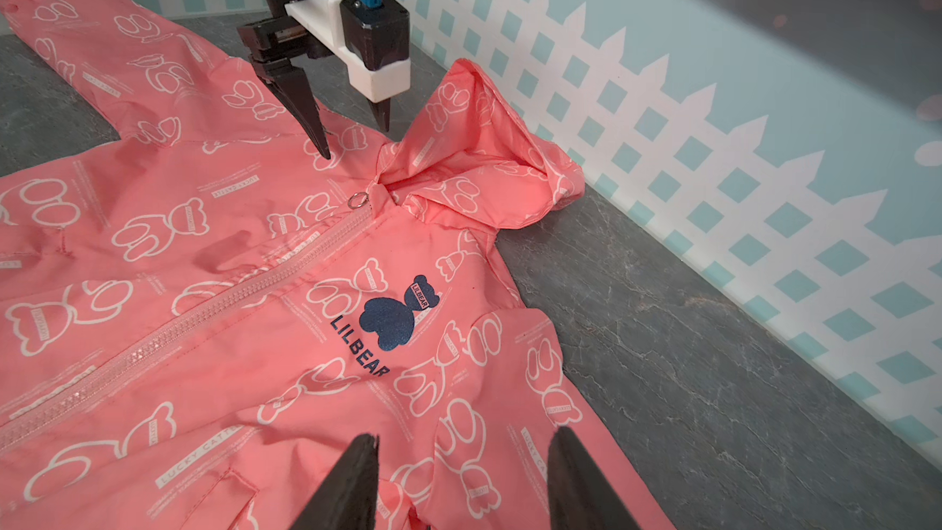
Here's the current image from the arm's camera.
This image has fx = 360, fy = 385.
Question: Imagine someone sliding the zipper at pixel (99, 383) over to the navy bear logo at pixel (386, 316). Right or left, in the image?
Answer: right

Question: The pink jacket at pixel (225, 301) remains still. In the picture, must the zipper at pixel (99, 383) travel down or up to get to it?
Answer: up

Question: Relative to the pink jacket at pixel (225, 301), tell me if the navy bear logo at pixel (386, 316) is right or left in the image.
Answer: right

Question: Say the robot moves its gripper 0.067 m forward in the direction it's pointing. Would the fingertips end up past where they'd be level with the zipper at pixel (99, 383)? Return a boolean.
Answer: false

